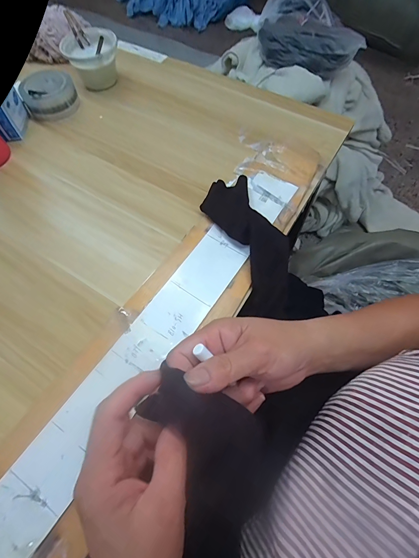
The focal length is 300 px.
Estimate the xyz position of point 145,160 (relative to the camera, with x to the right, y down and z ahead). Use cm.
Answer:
(-11.8, -21.9, 55.9)

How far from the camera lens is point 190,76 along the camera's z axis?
66.1 cm

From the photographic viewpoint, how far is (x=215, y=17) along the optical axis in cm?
193.0

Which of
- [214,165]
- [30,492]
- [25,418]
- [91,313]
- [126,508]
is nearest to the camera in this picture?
[126,508]

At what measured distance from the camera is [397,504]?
0.173m

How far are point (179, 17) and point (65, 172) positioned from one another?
2027 millimetres

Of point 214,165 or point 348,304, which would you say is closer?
point 214,165

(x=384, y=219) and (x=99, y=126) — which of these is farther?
(x=384, y=219)

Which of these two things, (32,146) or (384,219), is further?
(384,219)

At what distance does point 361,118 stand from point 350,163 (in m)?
0.140

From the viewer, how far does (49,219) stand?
50.0cm

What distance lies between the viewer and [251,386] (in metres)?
0.234

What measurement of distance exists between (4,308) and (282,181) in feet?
1.564

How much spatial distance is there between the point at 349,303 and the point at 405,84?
1.556m

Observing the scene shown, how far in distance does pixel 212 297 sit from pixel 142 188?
24.2 cm

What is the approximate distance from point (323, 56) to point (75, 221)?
80.4cm

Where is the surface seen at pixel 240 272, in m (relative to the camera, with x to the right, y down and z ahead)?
(0.046, -0.009, 0.441)

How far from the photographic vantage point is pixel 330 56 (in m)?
0.822

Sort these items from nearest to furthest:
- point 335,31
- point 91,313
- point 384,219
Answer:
1. point 91,313
2. point 335,31
3. point 384,219

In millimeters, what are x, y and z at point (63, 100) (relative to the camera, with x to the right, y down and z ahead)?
(-284, -347, 589)

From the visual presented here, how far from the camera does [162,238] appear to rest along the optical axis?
0.483m

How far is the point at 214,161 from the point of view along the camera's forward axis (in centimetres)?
55.0

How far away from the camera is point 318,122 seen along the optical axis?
592 millimetres
